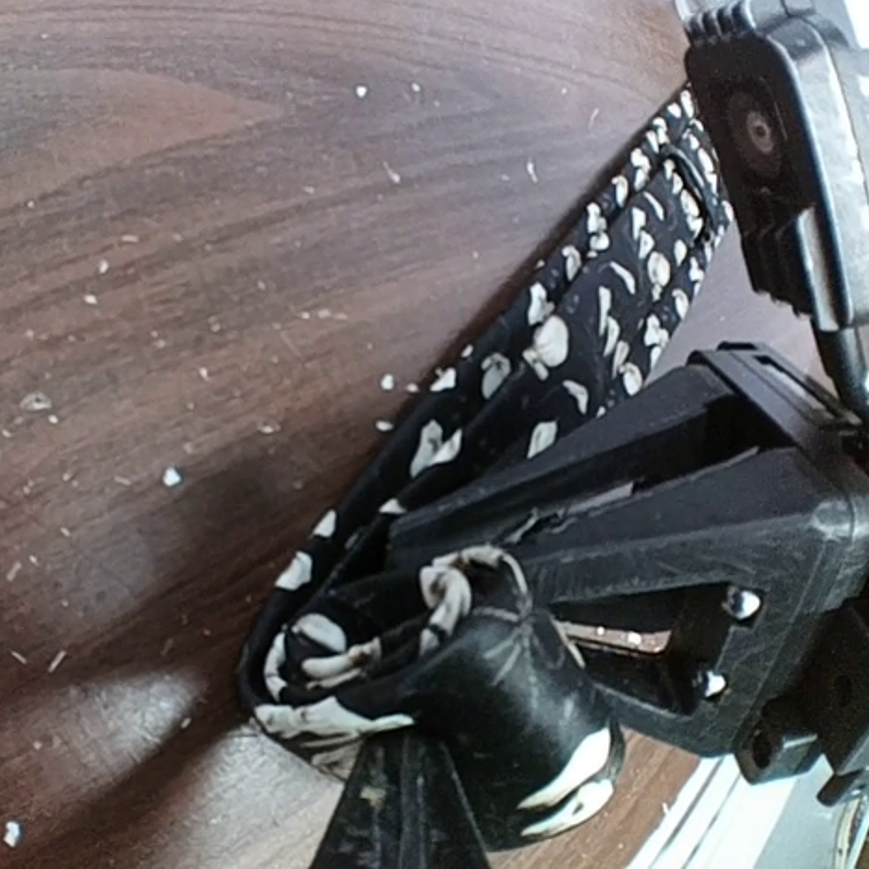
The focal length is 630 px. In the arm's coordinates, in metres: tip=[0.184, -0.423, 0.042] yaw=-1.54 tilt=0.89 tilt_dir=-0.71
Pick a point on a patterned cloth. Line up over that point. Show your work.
Patterned cloth: at (360, 650)
Where the gripper would land: (302, 718)
Offset right in the picture ≈ -0.004 m
Offset up in the picture ≈ 0.019 m
Picture right, in the arm's axes = (cos(yaw), sin(yaw)) = (cos(-1.54), sin(-1.54)) = (0.031, -1.000)
Picture up, in the arm's axes = (-sin(yaw), cos(yaw)) = (1.000, 0.031)
Move = offset right × picture right + offset up × picture up = -0.004 × (0.031, -1.000) + 0.019 × (1.000, 0.031) = (0.019, 0.005) m
Target = tip + move = (0.184, -0.423) + (0.019, 0.005) = (0.203, -0.418) m
Distance to move = √(0.019² + 0.005²) = 0.01965 m
Lined up before the move (within 0.02 m)? 0.01965 < 0.02, so yes
